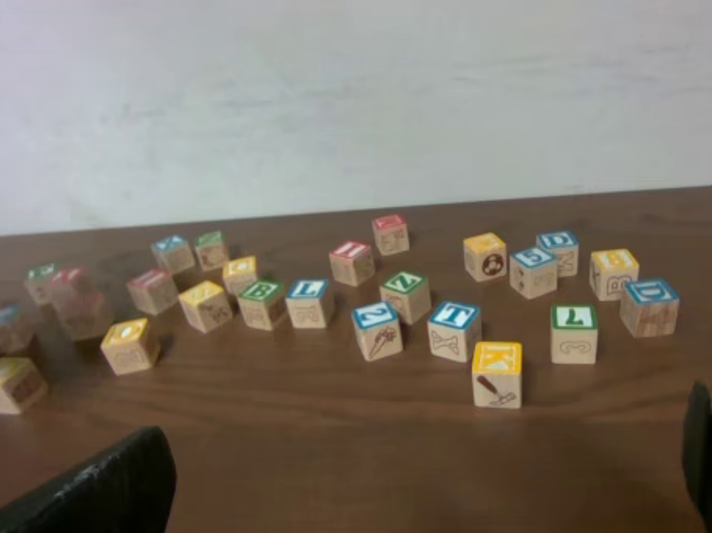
fingertip-to-green block located at x=573, y=315 distance: 27.6 cm
the yellow cube located at x=130, y=347 distance from fingertips: 37.1 cm
the plain-faced block located at x=650, y=303 lateral displacement relative to the gripper: right 16.1 cm
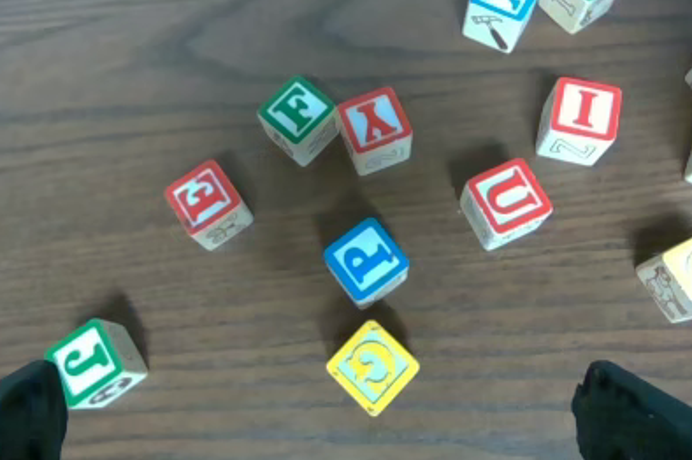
fingertip-to-yellow cube located at x=371, y=366 distance: 15.9 cm
the red-lettered block located at x=202, y=199 distance from fingertips: 19.6 cm
the red-lettered cube located at x=374, y=122 lateral displacement relative to the gripper: right 3.1 cm
